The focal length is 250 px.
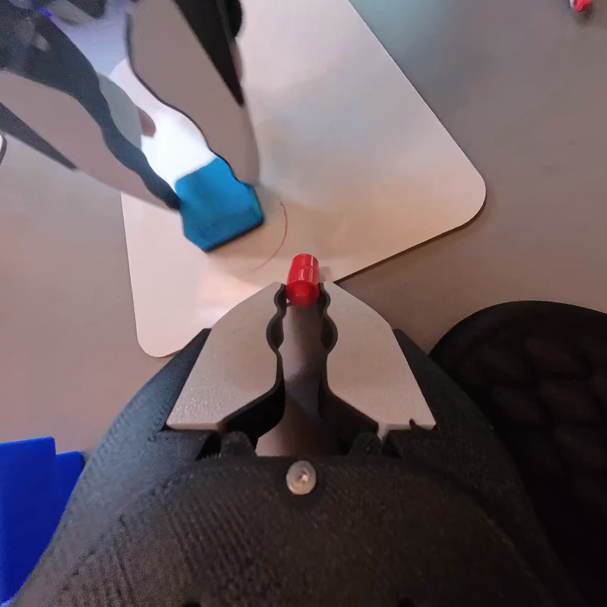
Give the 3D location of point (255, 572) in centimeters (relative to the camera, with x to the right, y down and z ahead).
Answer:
(-0.7, 4.1, 3.9)

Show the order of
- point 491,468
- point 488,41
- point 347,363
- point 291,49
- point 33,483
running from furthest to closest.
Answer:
point 291,49 > point 488,41 > point 33,483 > point 347,363 > point 491,468

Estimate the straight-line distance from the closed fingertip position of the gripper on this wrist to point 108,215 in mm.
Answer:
195

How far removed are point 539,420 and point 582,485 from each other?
22mm

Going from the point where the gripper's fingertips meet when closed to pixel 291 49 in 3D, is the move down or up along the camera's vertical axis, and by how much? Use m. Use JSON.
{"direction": "up", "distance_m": 0.192}

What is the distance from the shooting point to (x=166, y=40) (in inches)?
3.50

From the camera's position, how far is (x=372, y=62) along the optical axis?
0.176 metres

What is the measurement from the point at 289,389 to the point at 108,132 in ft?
0.501

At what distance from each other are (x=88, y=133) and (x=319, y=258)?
122 millimetres

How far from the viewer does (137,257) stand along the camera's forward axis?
0.645 feet

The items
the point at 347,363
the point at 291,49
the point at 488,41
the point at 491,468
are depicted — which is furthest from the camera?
the point at 291,49

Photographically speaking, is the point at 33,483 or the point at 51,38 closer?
the point at 51,38

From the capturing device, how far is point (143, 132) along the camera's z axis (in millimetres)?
157

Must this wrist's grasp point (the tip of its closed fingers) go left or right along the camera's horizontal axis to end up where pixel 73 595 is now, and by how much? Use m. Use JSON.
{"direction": "left", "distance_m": 0.033}

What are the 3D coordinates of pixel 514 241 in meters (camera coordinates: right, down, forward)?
(0.104, -0.031, 0.126)

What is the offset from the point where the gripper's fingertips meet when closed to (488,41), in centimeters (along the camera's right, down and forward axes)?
(11.3, -15.1, 1.1)

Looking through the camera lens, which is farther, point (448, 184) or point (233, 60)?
point (448, 184)

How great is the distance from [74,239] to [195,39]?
0.214 metres

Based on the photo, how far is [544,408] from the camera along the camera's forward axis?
9.4cm

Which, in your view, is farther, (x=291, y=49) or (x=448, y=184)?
(x=291, y=49)

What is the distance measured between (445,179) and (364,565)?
16.6 cm

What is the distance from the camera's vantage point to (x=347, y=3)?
0.196 meters

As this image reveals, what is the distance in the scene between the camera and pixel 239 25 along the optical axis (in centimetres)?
10.7

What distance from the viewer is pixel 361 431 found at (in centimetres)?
6.7

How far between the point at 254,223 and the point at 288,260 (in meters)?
0.033

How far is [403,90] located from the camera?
16.3 centimetres

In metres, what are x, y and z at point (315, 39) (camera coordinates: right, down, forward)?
(0.010, -0.203, 0.196)
